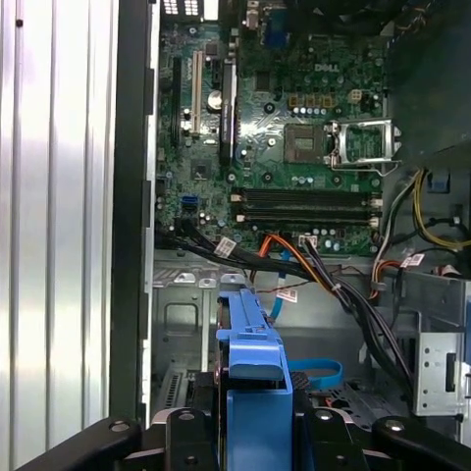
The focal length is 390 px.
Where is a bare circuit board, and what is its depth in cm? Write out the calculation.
Position in the image: (248, 102)
Edges: (263, 232), (276, 37)
Size in pixels = √((276 - 263)² + (232 - 37)²) = 195 px
Real size ≈ 20.8 cm
Depth = focal length · real size / size in pixels = 390 · 20.8 / 195 = 41.6 cm
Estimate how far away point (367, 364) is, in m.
0.441
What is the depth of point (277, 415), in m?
0.123
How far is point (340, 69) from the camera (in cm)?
42.1
